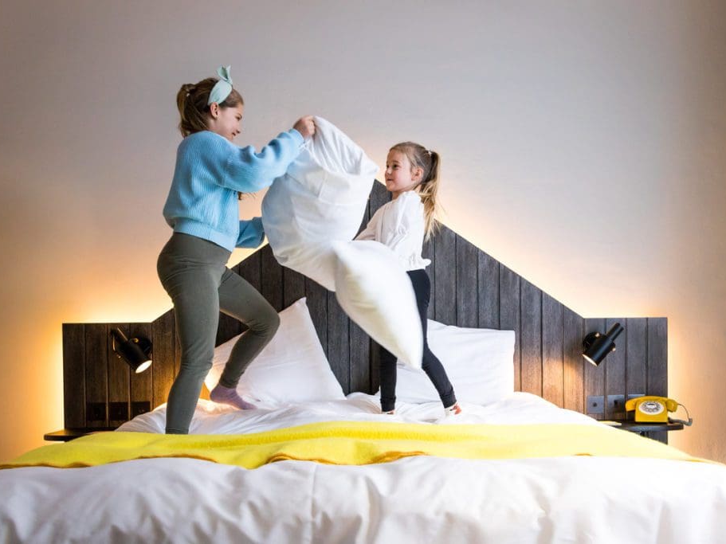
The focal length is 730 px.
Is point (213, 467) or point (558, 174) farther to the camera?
point (558, 174)

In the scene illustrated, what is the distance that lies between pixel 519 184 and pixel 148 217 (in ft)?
5.57

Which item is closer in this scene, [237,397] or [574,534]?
[574,534]

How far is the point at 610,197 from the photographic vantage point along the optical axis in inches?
134

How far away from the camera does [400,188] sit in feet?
9.30

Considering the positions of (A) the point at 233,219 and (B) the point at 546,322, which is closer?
(A) the point at 233,219

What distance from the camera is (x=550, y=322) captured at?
3.19 metres

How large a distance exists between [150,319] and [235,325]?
411mm

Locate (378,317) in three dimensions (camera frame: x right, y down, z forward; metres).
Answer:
(0.04, 0.13, 2.16)

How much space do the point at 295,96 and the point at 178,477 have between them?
7.64ft

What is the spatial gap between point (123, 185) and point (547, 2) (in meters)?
2.12

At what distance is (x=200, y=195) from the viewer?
219 centimetres

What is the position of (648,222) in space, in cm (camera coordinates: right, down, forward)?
(132, -23, 341)

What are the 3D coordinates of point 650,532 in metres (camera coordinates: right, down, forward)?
(0.50, 0.45, 1.27)

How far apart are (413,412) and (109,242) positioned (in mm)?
1606

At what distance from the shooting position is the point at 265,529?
4.09ft

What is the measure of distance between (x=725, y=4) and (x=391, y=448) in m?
2.99

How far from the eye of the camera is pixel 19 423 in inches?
129

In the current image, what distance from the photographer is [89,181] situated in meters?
3.30

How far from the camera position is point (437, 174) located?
9.46 ft

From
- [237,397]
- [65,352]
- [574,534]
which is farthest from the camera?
[65,352]

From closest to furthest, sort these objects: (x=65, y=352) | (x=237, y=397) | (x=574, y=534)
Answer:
(x=574, y=534) → (x=237, y=397) → (x=65, y=352)

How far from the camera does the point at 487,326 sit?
3195 mm
